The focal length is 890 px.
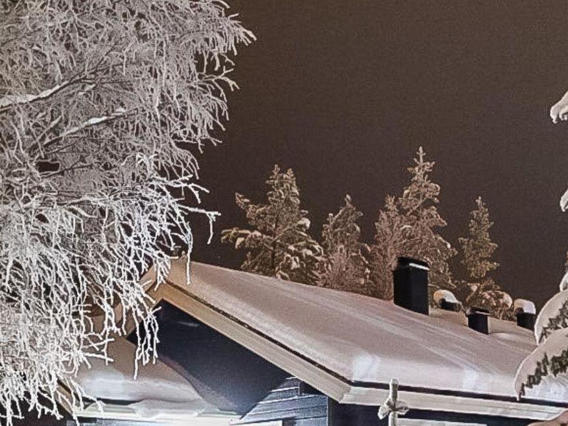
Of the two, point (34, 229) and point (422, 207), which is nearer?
point (34, 229)

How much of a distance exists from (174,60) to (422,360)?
7.02 metres

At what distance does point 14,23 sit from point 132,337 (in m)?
9.81

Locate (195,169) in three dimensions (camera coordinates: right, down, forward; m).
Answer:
(-0.98, -0.47, 10.43)

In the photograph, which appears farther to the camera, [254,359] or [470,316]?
[470,316]

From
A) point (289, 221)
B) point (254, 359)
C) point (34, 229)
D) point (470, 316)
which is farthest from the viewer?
point (289, 221)

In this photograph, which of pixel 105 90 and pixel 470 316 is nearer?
pixel 105 90

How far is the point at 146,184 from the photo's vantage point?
9.94 m

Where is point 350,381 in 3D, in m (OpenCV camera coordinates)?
(1.01, 2.56, 13.42)

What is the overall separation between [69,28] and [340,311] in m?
9.45

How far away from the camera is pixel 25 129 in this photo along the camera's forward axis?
31.5ft

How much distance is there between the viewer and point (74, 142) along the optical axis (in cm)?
1015

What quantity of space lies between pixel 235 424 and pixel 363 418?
2.72 m

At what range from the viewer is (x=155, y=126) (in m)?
10.2

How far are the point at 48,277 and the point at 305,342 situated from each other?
5.98 m

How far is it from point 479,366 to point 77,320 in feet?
28.0

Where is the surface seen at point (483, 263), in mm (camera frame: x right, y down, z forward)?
(11701, 2944, 51689)

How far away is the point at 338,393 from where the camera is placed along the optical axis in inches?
536

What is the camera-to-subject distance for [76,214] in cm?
939

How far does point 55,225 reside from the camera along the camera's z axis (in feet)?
28.8

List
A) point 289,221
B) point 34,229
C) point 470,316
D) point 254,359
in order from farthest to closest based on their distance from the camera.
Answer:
point 289,221 > point 470,316 > point 254,359 > point 34,229

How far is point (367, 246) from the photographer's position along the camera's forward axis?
172 ft

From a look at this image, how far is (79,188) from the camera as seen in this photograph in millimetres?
9794
